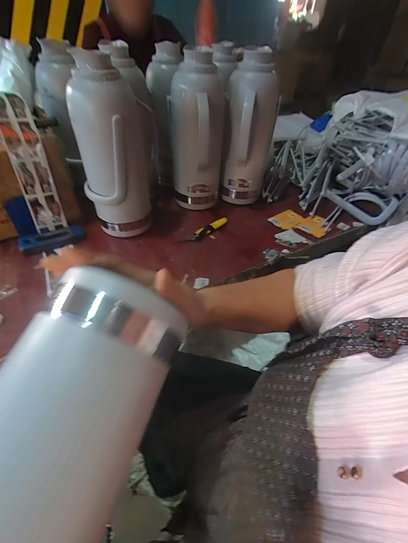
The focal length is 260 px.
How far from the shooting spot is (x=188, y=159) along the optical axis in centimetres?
66.1

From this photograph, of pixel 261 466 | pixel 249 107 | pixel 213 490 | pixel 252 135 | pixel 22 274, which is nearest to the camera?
pixel 261 466

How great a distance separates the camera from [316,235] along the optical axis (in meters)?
0.69

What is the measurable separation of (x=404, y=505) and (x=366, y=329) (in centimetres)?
10.4

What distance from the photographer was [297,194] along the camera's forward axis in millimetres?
846

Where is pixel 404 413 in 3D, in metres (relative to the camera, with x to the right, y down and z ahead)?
(0.134, 0.095, 0.170)

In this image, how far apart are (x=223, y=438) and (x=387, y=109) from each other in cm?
97.8

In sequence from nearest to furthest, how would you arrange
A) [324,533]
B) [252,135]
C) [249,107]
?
[324,533], [249,107], [252,135]

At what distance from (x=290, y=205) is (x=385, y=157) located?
303 mm

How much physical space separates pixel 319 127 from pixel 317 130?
0.03 meters

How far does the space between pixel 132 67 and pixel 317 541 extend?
84.0 cm

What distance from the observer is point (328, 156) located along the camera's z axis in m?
0.84

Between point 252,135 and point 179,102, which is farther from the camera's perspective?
point 252,135

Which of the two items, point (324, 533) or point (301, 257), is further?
point (301, 257)

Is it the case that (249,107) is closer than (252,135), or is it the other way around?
(249,107)

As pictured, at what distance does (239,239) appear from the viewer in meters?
0.67

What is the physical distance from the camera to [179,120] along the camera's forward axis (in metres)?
0.65

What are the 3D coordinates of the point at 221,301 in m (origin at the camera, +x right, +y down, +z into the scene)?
(0.022, 0.038, 0.316)

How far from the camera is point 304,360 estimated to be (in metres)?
0.27

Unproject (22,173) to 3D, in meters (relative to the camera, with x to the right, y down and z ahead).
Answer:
(-0.390, -0.211, 0.547)

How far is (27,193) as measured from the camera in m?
0.57

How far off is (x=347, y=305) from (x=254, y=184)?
57.8 cm

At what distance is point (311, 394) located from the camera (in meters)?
0.23
